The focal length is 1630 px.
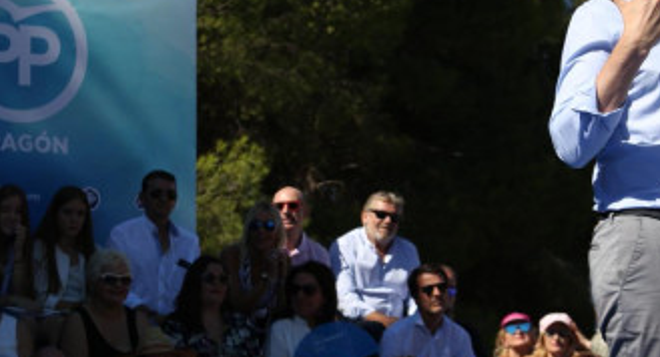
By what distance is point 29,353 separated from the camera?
7479mm

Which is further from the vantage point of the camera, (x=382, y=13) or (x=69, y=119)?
(x=382, y=13)

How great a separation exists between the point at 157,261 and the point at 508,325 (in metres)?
2.32

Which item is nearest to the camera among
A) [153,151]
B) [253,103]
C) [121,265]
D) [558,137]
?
[558,137]

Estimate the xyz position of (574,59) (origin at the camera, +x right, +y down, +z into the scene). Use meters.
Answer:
(0.52, -0.25, 3.43)

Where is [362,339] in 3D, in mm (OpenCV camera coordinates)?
(160, 805, 8111)

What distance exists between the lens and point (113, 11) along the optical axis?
924 centimetres

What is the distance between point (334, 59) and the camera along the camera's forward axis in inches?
677

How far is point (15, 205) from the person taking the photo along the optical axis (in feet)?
26.8

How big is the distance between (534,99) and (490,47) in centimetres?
89

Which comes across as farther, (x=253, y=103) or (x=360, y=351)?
(x=253, y=103)

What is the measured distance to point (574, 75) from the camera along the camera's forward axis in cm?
338

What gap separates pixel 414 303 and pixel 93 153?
78.0 inches

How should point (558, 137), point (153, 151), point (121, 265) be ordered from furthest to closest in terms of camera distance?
point (153, 151)
point (121, 265)
point (558, 137)

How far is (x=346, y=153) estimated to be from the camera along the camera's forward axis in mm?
17639

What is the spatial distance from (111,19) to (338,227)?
7.22m

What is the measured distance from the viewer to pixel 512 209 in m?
18.3

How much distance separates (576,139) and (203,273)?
502cm

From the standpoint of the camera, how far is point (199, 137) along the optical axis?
653 inches

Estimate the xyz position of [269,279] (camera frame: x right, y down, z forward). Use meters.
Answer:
(-0.32, 0.54, 8.63)

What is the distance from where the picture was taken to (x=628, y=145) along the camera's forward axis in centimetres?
341

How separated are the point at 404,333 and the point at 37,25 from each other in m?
2.61

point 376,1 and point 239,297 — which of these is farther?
point 376,1
